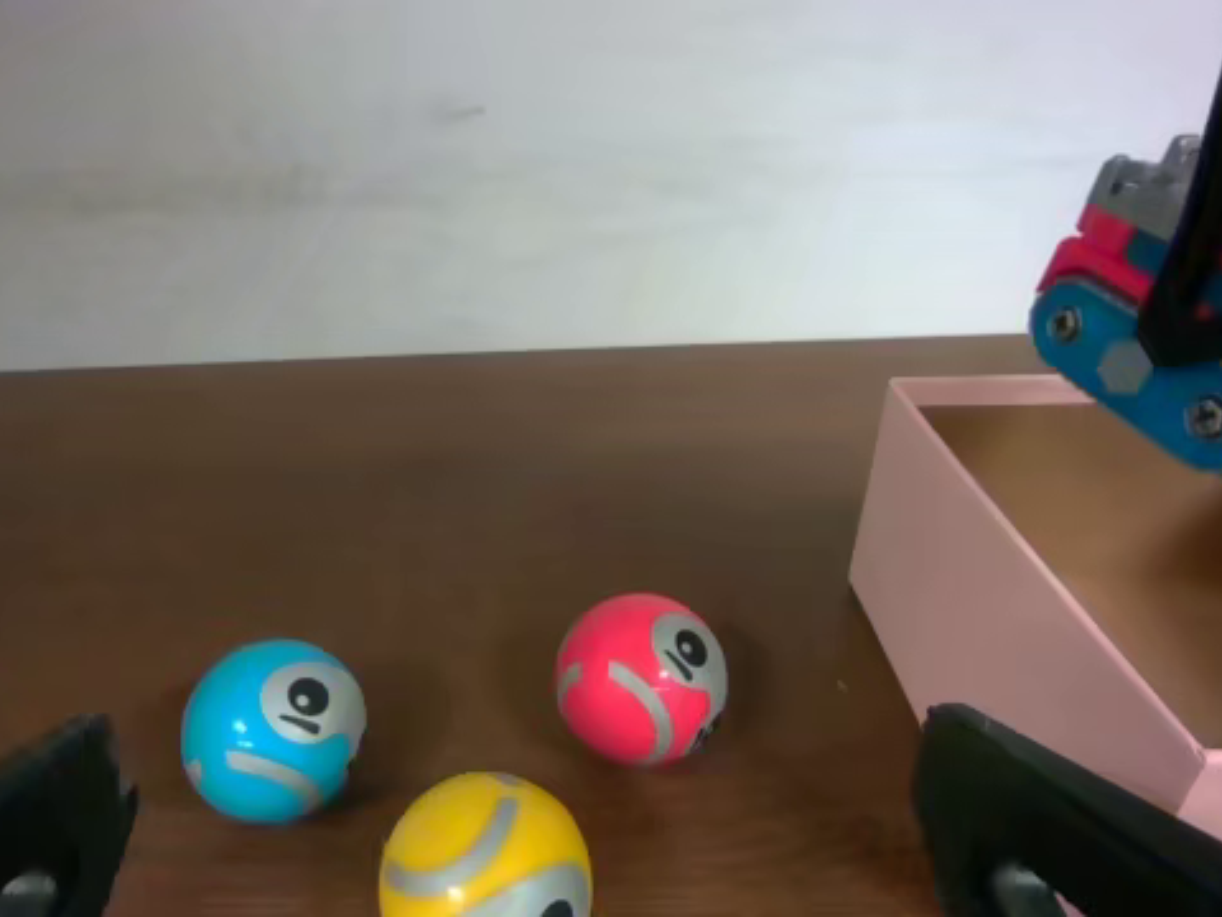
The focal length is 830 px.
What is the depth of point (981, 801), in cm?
8.2
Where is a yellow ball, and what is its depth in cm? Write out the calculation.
Position in the image: (484, 857)
Edges: (385, 845), (584, 845)
Apparent size = 584 - 385 = 199 px
Real size ≈ 5.3 cm
Depth = focal length * real size / apparent size = 830 * 5.3 / 199 = 22.1 cm
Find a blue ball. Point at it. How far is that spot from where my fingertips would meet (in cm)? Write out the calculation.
Where the fingertips would meet: at (521, 753), depth ≈ 9.5 cm
Blue ball: at (276, 717), depth ≈ 25.1 cm
Ahead = object depth - fingertip depth = 25.1 - 9.5 = 15.6 cm
Right of the fingertips ≈ -7.6 cm
Down from the fingertips ≈ 4.4 cm
Total distance = sqrt(ahead^2 + right^2 + down^2) = sqrt(15.6^2 + (-7.6)^2 + 4.4^2) = 17.9 cm
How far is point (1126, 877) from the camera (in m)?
0.063
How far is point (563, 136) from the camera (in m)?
0.547
